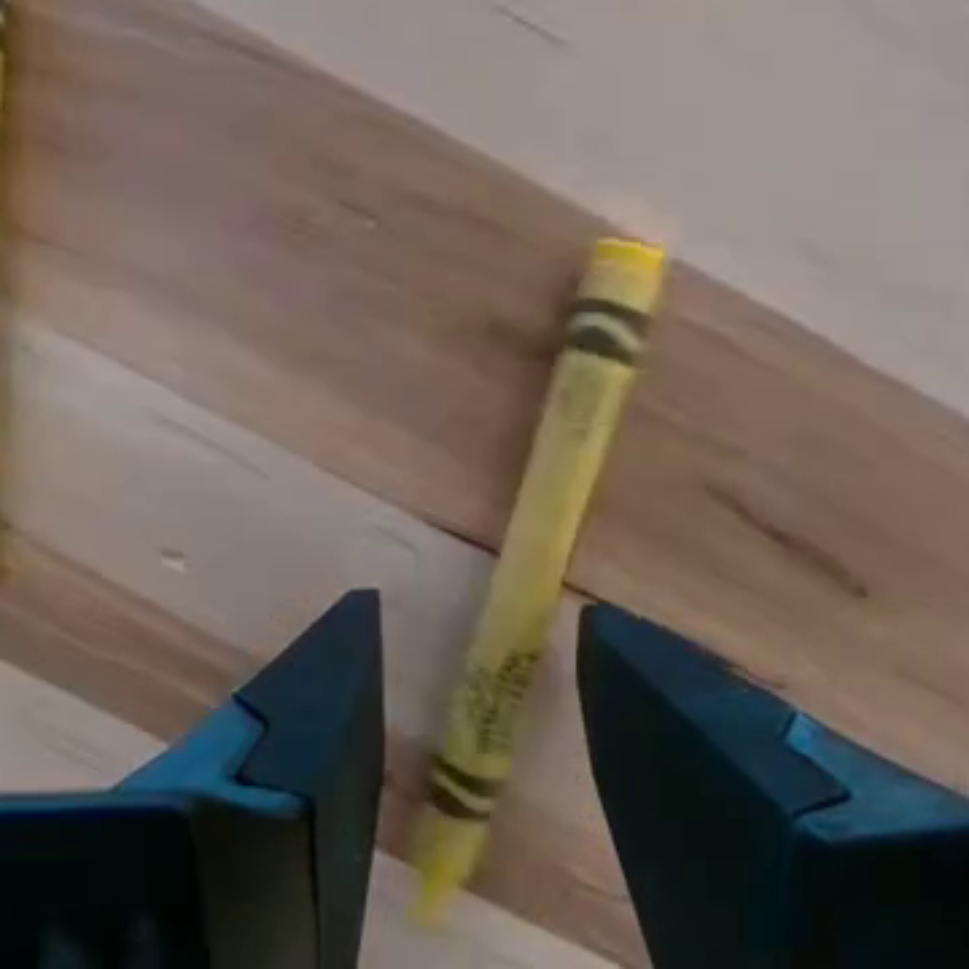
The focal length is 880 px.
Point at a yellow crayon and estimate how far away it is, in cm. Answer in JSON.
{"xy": [623, 281], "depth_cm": 10.4}
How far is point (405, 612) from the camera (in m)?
0.116
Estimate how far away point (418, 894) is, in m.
0.121
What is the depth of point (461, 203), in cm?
10.8
